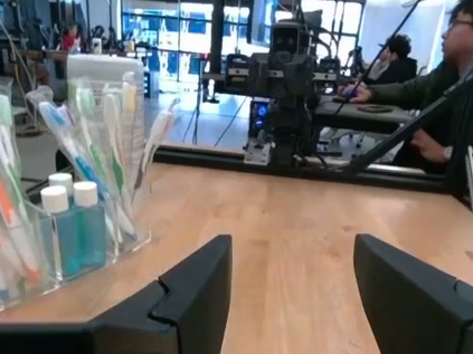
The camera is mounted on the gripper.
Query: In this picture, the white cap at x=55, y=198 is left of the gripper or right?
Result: left
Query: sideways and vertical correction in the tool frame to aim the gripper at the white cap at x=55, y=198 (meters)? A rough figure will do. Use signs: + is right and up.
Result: -0.20, -0.07
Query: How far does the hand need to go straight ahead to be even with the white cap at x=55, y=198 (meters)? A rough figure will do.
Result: 0.22
